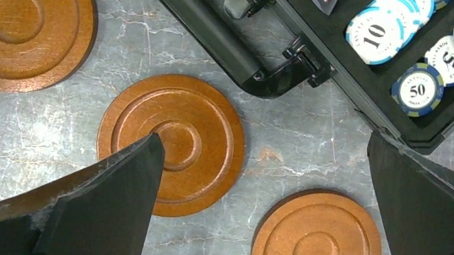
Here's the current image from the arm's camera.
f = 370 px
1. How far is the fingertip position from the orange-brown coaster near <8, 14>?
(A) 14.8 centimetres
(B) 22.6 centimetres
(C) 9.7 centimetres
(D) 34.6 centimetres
B
